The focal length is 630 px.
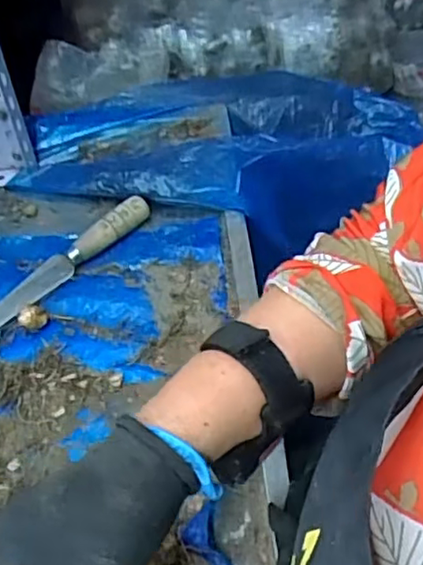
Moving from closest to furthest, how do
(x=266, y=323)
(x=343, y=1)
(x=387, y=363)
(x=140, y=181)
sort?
1. (x=387, y=363)
2. (x=266, y=323)
3. (x=140, y=181)
4. (x=343, y=1)

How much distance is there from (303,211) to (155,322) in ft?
0.807

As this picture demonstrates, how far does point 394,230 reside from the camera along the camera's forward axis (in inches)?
13.05

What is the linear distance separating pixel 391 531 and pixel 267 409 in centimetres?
11.4

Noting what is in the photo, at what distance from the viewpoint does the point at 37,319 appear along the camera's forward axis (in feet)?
1.922

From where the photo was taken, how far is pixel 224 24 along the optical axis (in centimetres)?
119.1

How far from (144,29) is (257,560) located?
39.67 inches

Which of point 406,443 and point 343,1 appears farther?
point 343,1

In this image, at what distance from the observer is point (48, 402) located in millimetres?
544

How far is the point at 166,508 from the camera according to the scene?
0.907ft

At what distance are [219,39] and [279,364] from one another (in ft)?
3.257

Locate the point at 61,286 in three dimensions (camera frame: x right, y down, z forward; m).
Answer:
(-0.145, 0.005, 0.617)

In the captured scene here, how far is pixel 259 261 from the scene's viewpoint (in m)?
0.658

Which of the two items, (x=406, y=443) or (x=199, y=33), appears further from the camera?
(x=199, y=33)

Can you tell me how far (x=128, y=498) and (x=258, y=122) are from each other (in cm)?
62.1

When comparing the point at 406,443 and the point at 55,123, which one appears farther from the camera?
the point at 55,123

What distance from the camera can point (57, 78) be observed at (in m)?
1.099

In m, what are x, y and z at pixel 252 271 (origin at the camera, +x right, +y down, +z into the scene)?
(0.040, -0.010, 0.608)

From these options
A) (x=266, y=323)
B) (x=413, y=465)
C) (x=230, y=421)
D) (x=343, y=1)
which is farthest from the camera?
(x=343, y=1)

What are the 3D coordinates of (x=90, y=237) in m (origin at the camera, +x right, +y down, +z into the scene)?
(-0.120, -0.044, 0.636)

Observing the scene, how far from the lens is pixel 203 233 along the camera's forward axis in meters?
0.646

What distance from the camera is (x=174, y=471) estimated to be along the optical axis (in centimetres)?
28.6

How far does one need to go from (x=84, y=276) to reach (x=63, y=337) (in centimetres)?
7.2
